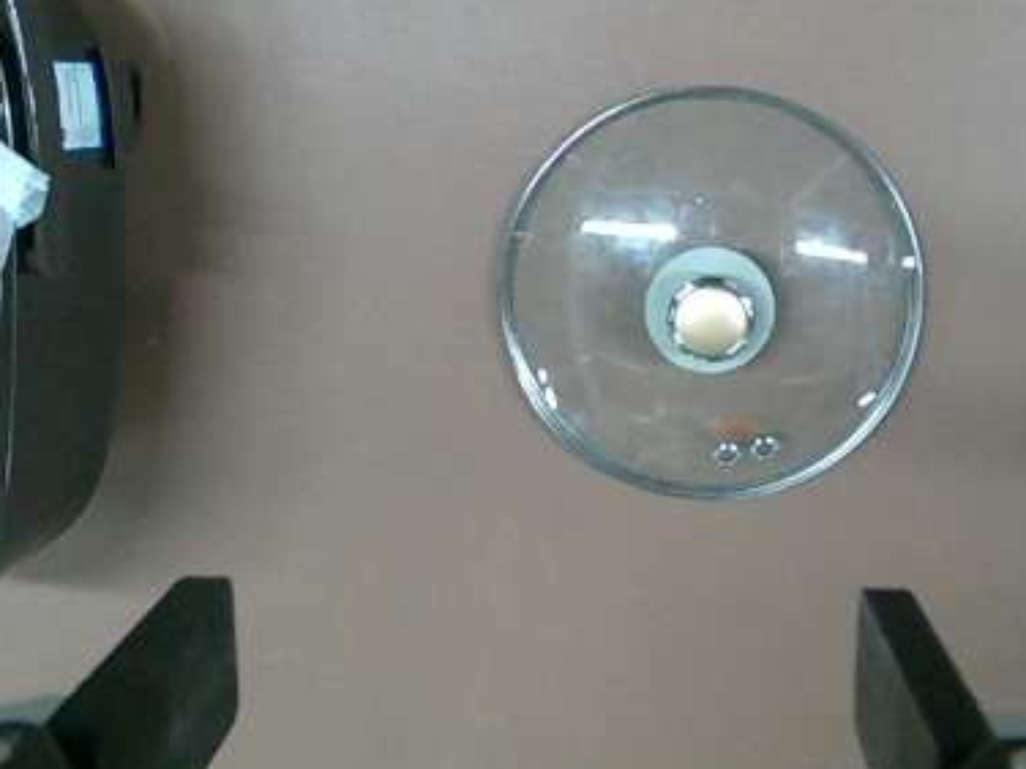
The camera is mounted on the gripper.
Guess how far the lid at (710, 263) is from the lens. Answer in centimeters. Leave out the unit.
56.9
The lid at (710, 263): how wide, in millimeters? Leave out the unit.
238
